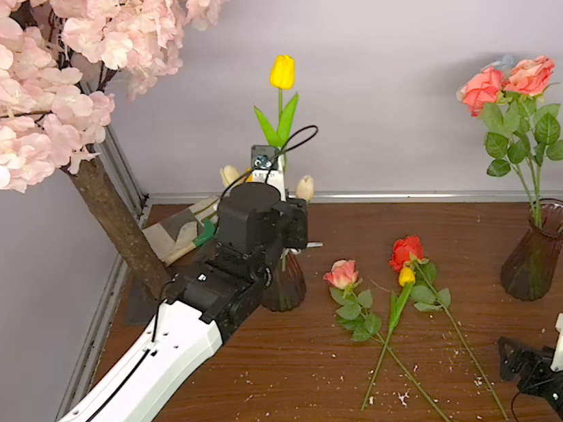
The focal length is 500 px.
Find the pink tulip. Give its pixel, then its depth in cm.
(385, 344), 96.9 cm
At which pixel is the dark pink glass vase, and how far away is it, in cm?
(528, 272), 101.7 cm
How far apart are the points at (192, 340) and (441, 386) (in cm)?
56.6
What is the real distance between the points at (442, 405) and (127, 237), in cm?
64.1
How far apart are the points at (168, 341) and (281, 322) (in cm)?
53.3
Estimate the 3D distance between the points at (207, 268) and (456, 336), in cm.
58.7
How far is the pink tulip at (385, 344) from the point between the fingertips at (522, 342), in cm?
25.4
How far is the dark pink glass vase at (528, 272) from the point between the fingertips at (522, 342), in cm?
20.1
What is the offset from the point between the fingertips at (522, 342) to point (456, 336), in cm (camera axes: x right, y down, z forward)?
-8.8, 1.2, 11.7
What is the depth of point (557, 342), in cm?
76.7
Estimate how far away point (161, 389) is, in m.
0.469
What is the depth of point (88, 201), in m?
0.818
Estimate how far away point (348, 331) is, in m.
0.991
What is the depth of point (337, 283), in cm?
104.3
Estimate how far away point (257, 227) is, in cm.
54.5
